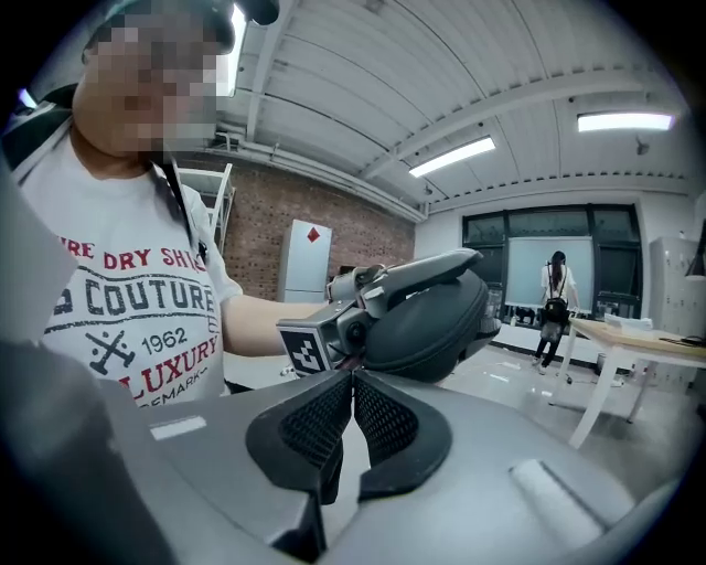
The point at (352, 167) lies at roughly 2.4 m from the camera.
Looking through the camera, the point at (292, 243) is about 1.8 m away.
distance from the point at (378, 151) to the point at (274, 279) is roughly 2.3 m
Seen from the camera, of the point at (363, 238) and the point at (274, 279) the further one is the point at (363, 238).
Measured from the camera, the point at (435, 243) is 3.3 m away.
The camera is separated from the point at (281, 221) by 2.2 m.
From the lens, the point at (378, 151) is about 2.0 m away.
